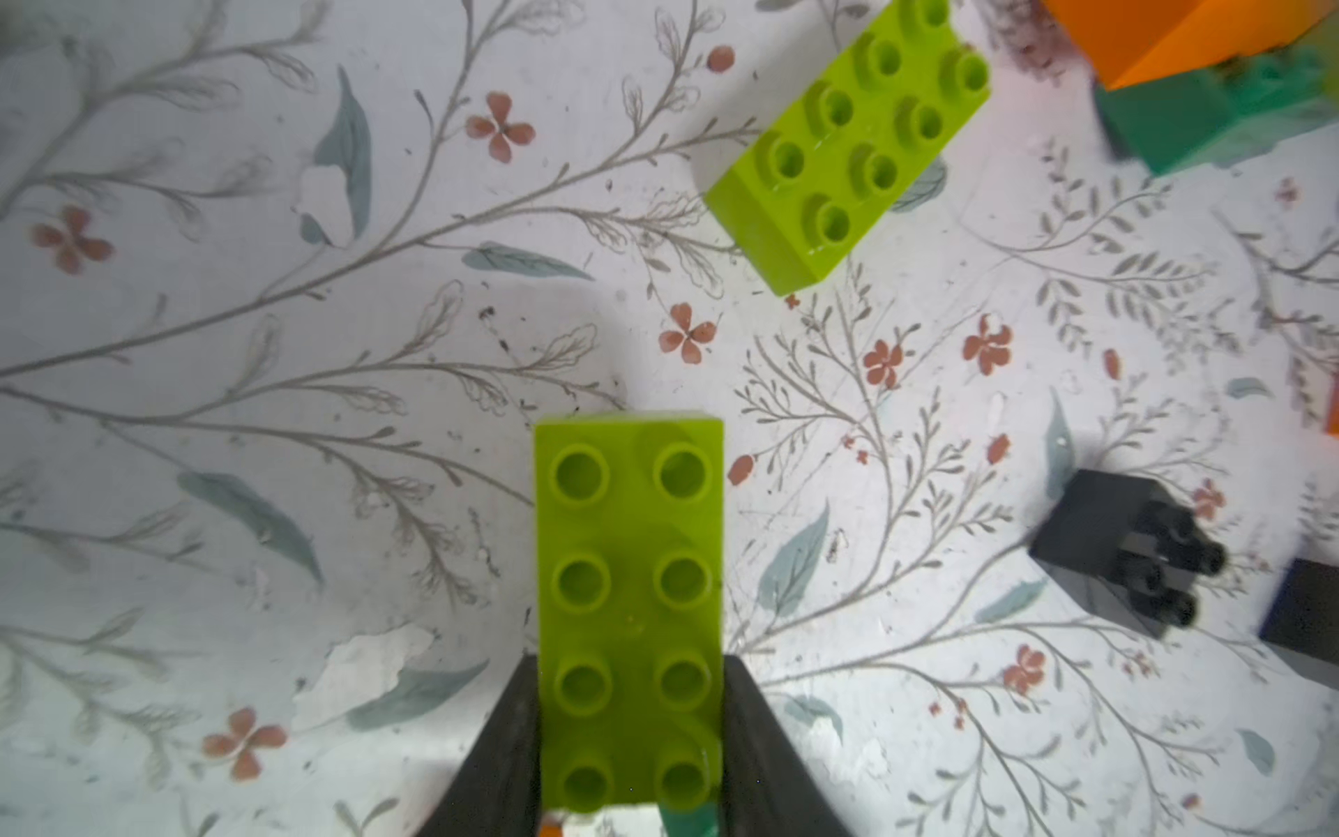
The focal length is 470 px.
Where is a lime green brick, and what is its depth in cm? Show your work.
Pixel: (630, 498)
Edges: (539, 612), (720, 612)
Apparent span = 720 - 539 = 181 px
Real span ≈ 2.9 cm
Distance = focal length * real span / apparent span = 470 * 2.9 / 181 = 7.5 cm
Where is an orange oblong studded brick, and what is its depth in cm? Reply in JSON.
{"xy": [1141, 39], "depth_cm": 10.6}
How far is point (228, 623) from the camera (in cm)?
9.8
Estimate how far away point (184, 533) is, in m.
0.095
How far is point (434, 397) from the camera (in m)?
0.104
